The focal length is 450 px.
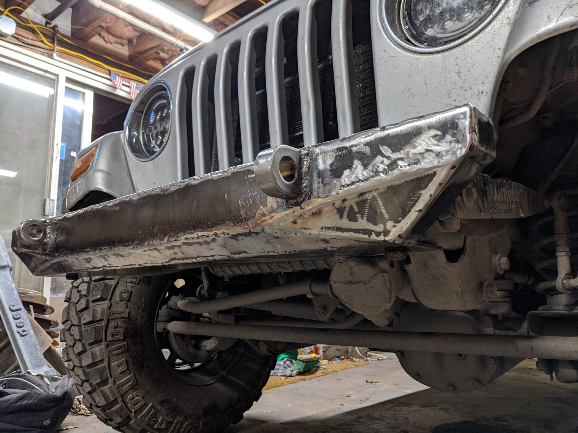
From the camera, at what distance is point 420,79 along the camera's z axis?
48.1 inches

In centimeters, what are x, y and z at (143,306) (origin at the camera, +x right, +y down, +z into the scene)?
(-66, 41, 203)

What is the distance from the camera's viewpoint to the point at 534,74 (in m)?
1.16

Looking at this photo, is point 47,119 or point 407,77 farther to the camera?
point 47,119

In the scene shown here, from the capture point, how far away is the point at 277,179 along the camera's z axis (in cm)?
86

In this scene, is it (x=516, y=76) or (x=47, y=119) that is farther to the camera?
(x=47, y=119)

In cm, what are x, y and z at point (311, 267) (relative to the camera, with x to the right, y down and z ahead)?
(7, 17, 146)

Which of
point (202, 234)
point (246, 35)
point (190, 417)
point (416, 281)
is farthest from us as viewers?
point (190, 417)

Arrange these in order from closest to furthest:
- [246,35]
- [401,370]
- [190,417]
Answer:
[246,35], [190,417], [401,370]

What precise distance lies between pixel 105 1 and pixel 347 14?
489cm

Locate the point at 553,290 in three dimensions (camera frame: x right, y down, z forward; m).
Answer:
(0.95, 0.27, 1.60)

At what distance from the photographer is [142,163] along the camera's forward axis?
199 centimetres

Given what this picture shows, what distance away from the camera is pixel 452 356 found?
1.92 meters

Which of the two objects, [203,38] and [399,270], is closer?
[399,270]

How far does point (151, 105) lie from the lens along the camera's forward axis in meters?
2.07

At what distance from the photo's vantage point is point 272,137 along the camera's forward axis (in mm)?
1524

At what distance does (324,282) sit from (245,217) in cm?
66

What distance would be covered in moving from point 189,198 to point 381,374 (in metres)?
3.36

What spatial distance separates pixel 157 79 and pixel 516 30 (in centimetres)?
150

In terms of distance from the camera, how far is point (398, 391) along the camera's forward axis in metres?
3.18

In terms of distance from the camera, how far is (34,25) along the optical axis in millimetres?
5539

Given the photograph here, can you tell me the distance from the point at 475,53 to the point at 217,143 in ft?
3.13

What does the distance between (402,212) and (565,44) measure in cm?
66
